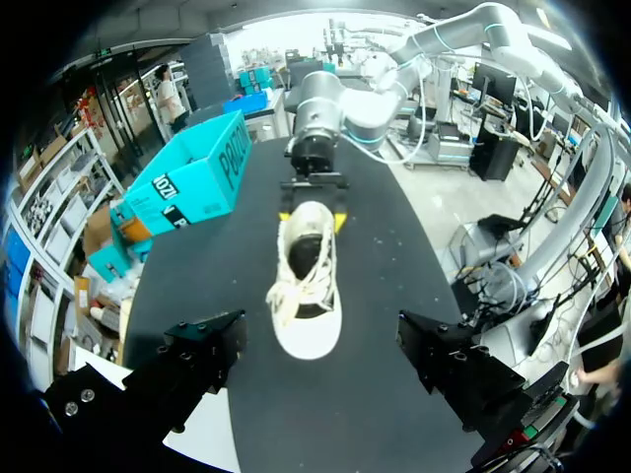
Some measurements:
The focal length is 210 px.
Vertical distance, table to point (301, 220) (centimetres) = 4
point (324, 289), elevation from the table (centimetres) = 7
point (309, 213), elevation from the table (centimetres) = 4
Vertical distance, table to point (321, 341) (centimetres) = 4
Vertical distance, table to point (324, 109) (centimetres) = 18
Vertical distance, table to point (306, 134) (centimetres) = 15
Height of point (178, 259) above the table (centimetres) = 0
